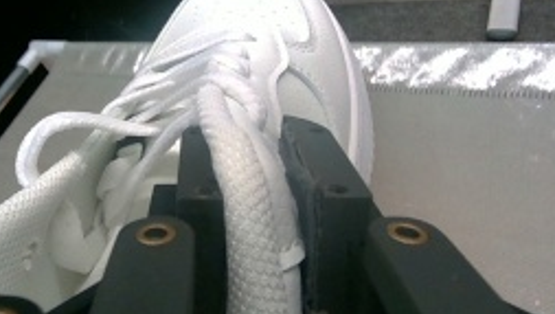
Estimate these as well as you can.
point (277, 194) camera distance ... 8.7 centimetres
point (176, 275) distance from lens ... 6.3 centimetres
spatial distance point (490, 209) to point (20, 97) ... 29.2 centimetres
